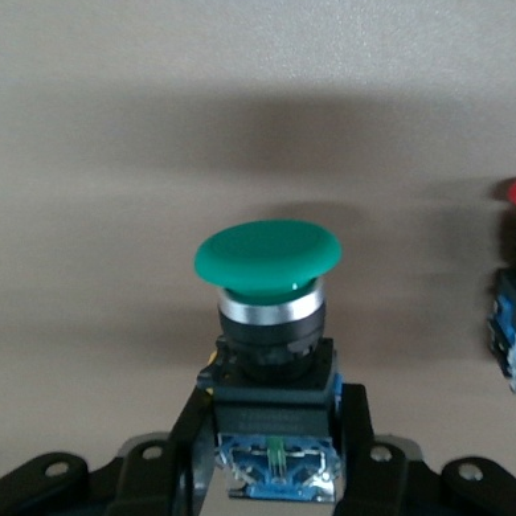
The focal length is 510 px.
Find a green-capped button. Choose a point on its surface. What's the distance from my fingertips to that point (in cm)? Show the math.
Where the fingertips would meet: pixel (283, 414), depth ≈ 16.4 cm
Green-capped button: pixel (267, 259), depth ≈ 12.9 cm
Forward = object depth - fingertip depth = 12.9 - 16.4 = -3.5 cm
Right of the fingertips ≈ -0.2 cm
Down from the fingertips ≈ -5.2 cm
Total distance = √(forward² + right² + down²) = √((-3.5)² + (-0.2)² + (-5.2)²) = 6.3 cm
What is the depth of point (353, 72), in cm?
19.0
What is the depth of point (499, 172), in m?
0.20
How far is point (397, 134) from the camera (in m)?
0.20
